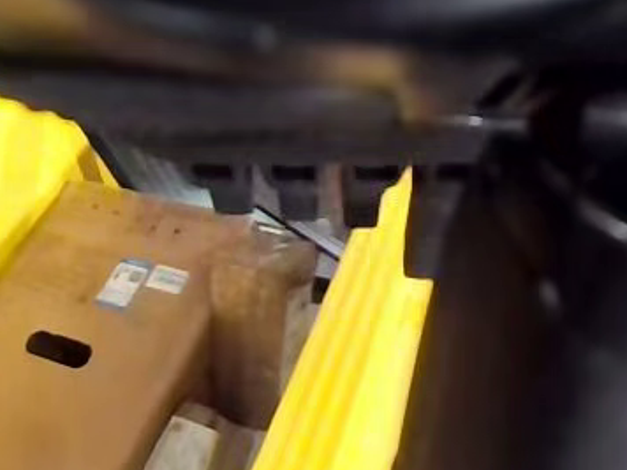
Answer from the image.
(1) please estimate depth for pixel (192, 460)
Use centimeters. Leave out the unit.
Solution: 51
(2) Out of pixel (446, 279) and pixel (95, 286), which is closer in?
Solution: pixel (446, 279)
(3) How far is pixel (189, 455) from me, looking through this camera? Use centimeters. Leave out the unit.
Solution: 51
(4) Please give distance of pixel (192, 460) from pixel (356, 141). Use centimeters. Leave out the unit.
Solution: 52
(5) Give me the range from the camera to pixel (356, 141). Use centimeters. Leave out the unit.
Solution: 6
(6) Distance of pixel (476, 428) from the lens? Use centimeters. Leave out the unit.
Solution: 6
(7) what is distance of pixel (18, 289) to the camera
Use centimeters. Leave out the unit.
Solution: 64
